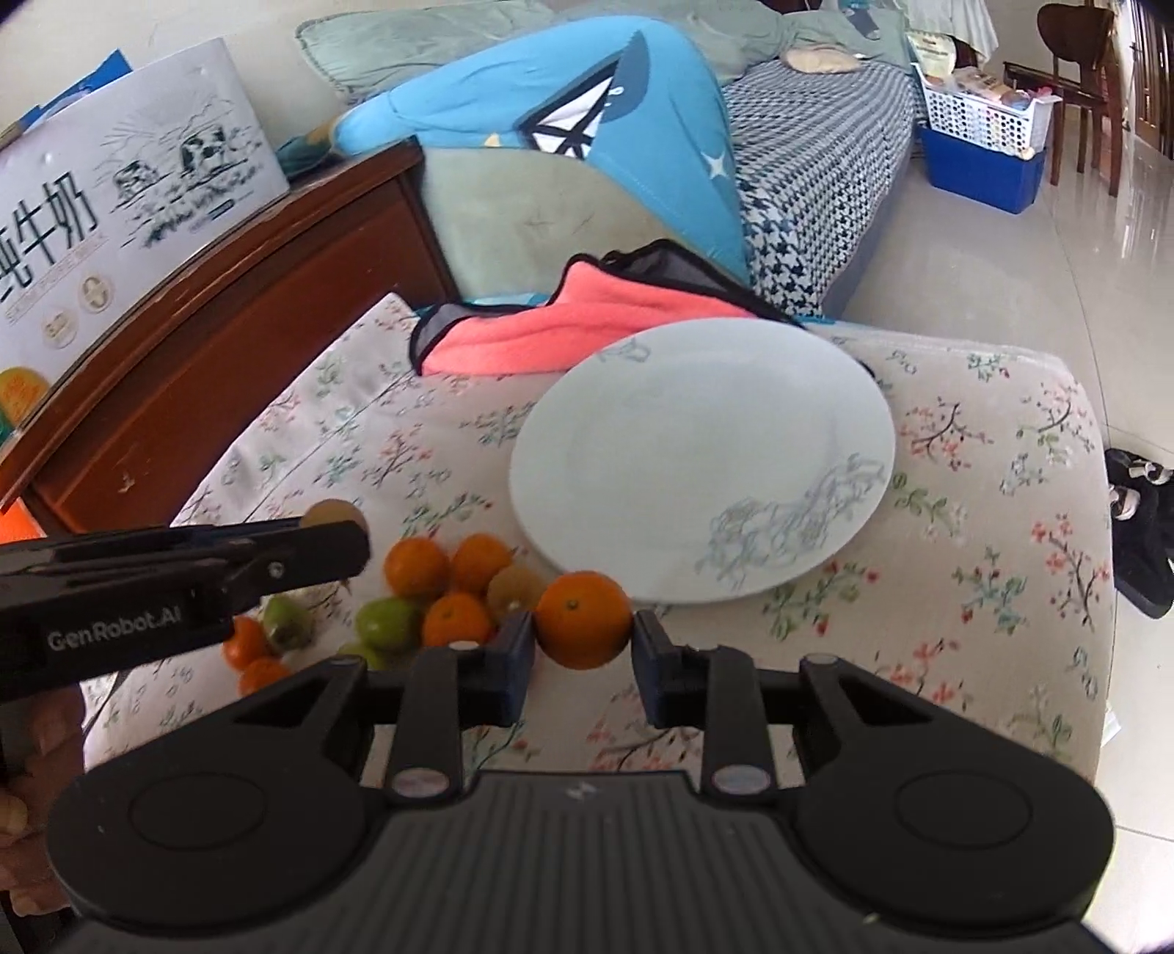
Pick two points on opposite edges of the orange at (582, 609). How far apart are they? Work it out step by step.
Actual size ≈ 2.5 cm
Endpoints: (578, 572), (590, 668)
Size in pixels = √((590 - 578)² + (668 - 572)²) = 97 px
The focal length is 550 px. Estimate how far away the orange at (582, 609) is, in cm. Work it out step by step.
Depth = focal length · actual size / size in pixels = 550 · 2.5 / 97 = 14.2 cm
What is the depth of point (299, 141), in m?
0.547
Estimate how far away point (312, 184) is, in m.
0.399
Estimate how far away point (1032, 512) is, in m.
0.203
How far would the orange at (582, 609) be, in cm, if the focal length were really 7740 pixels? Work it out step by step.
Depth = focal length · actual size / size in pixels = 7740 · 2.5 / 97 = 199.5 cm
